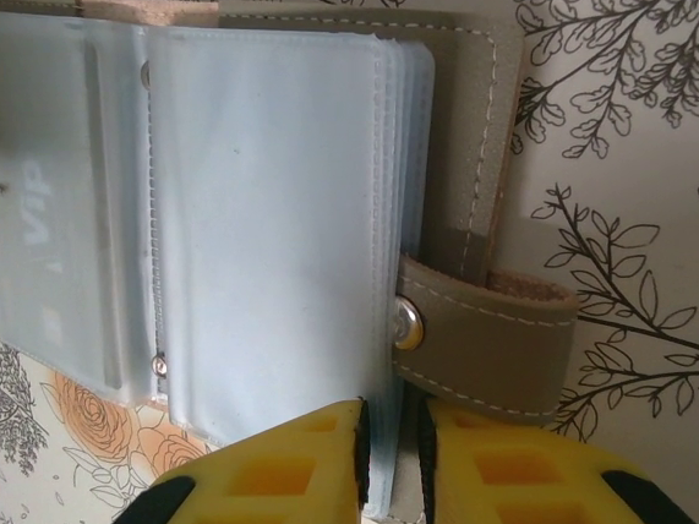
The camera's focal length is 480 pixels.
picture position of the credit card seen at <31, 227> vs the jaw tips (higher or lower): higher
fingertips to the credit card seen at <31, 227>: 11 centimeters
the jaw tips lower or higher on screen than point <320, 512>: higher
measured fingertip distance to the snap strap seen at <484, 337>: 3 centimeters
